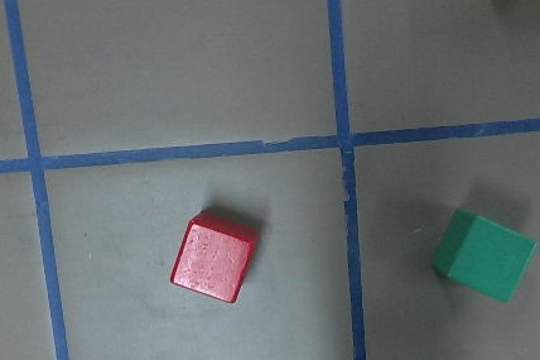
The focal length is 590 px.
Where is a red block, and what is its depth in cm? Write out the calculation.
Location: (216, 252)
Edges: (182, 245), (247, 268)
Size in the image = sqrt((247 - 182)^2 + (268 - 245)^2) = 69 px
True size ≈ 4.8 cm
Distance = focal length * true size / size in the image = 590 * 4.8 / 69 = 41.0 cm
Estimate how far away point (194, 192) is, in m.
0.45
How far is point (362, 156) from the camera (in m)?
0.45
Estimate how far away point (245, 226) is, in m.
0.45
